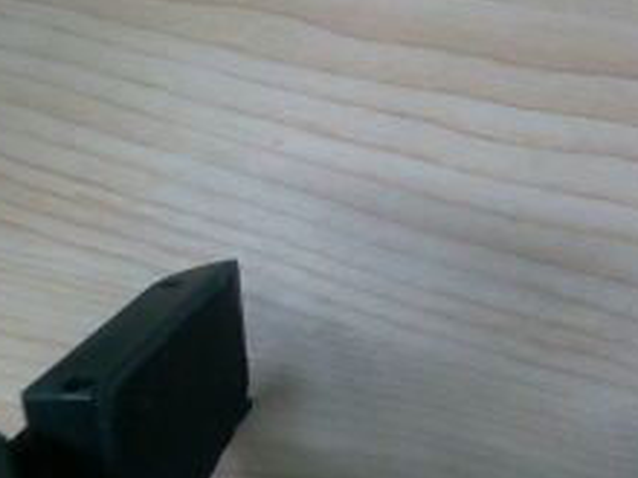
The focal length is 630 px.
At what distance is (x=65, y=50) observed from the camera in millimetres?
157

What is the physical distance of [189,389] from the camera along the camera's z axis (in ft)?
0.25

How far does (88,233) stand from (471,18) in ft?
0.30

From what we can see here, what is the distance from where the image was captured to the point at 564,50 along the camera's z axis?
0.13 m

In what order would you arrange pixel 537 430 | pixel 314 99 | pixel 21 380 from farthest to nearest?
pixel 314 99 → pixel 21 380 → pixel 537 430

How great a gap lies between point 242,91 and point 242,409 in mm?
71

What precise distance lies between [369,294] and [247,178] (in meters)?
0.04

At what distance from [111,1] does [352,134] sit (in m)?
0.07

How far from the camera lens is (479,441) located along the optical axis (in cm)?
9.4

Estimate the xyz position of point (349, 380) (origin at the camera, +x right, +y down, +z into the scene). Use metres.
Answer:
(0.005, 0.023, 0.104)

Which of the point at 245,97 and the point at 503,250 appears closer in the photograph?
the point at 503,250

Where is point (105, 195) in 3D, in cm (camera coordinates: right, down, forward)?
(-4.1, -0.8, 13.3)

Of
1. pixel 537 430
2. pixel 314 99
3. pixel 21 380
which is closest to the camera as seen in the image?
pixel 537 430

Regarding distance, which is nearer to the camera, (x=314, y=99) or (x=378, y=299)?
(x=378, y=299)

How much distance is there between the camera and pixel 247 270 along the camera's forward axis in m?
0.12

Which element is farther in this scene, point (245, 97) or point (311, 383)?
point (245, 97)

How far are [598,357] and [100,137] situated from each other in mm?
108

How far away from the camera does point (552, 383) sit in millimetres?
96

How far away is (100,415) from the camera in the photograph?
2.38 inches

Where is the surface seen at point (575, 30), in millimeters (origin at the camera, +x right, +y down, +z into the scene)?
(57, -47, 134)

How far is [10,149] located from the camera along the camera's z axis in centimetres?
14.4

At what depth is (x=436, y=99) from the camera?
5.14 inches
